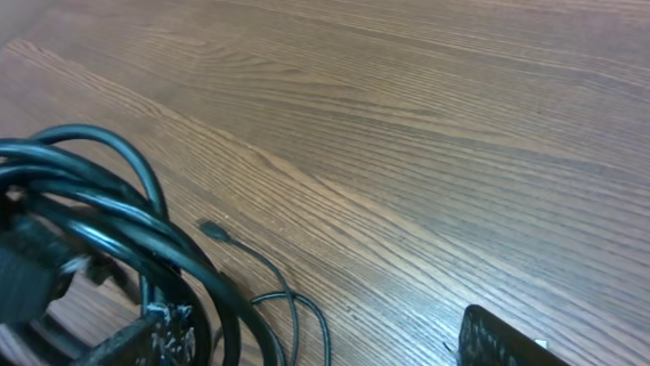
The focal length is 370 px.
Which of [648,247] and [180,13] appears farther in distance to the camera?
[180,13]

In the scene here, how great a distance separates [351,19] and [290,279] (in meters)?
0.355

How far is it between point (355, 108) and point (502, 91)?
154mm

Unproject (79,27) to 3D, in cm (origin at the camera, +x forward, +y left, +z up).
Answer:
(69.4, 46.1, 29.1)

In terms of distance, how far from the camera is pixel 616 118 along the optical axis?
33.2cm

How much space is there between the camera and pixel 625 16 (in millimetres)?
387

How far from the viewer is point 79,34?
68.1 centimetres

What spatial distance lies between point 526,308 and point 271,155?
282mm

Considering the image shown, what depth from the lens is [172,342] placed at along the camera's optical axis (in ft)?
0.266

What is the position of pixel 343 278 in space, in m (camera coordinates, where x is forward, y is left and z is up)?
(0.323, -0.017, -0.084)

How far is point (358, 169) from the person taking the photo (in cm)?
37.6

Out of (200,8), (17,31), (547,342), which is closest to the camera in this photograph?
(547,342)

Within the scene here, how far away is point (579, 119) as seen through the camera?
0.341m

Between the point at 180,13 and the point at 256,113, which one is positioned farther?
the point at 180,13

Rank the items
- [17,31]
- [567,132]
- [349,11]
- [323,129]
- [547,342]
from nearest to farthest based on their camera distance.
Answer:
[547,342]
[567,132]
[323,129]
[349,11]
[17,31]

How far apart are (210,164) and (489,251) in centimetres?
30.9

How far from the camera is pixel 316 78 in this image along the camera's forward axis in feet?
1.507

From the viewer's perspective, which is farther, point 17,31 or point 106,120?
point 17,31

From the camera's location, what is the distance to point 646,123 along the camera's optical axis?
32.3cm

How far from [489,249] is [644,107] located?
19.8 centimetres

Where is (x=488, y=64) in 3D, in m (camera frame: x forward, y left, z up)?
(0.401, -0.179, 0.130)

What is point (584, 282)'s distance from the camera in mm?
274

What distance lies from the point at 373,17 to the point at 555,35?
217 mm
